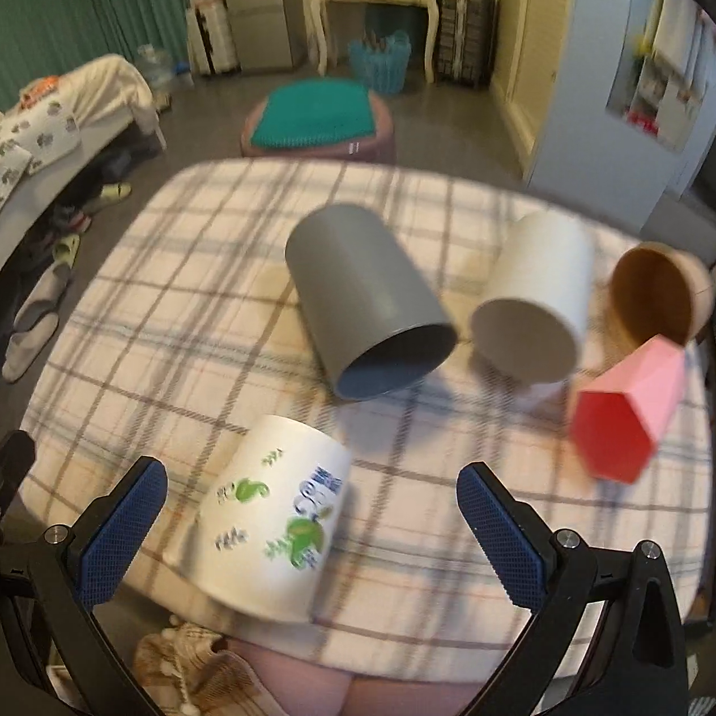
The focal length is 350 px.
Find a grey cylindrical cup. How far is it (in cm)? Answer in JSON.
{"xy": [381, 331], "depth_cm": 14.7}
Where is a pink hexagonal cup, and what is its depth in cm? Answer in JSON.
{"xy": [611, 428], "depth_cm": 14.0}
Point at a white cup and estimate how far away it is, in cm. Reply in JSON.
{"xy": [264, 525], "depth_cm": 12.1}
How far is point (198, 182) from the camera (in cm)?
33.1
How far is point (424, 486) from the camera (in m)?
0.18
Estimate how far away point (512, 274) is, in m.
0.17
